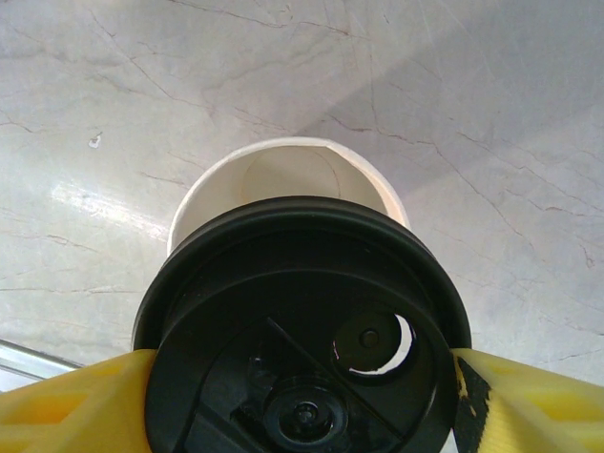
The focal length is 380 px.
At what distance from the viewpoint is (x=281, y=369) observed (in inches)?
3.23

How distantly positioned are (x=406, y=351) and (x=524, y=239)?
0.21 m

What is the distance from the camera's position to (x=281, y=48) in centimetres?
21.1

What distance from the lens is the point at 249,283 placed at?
0.08 metres

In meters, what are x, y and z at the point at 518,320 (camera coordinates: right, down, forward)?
(0.158, 0.069, 0.273)

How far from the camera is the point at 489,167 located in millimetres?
237

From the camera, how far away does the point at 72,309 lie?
0.26 metres

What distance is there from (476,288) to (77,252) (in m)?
0.27

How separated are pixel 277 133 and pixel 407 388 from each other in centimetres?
17.3

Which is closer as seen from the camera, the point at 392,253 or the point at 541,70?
the point at 392,253

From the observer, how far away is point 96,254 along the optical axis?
24.6 cm

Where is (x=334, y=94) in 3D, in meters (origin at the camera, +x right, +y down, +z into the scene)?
(0.019, -0.077, 0.220)

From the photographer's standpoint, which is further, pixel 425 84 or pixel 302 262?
pixel 425 84

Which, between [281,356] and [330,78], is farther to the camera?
[330,78]

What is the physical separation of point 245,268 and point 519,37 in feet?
0.74

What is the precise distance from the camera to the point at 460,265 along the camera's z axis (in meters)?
0.26

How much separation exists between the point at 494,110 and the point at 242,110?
0.496 ft

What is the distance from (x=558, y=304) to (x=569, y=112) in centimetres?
13.5

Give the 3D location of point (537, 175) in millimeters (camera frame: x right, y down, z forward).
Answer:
(151, -33, 239)

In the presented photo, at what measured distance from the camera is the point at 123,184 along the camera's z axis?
0.23 m

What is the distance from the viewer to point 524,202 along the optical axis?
0.24m
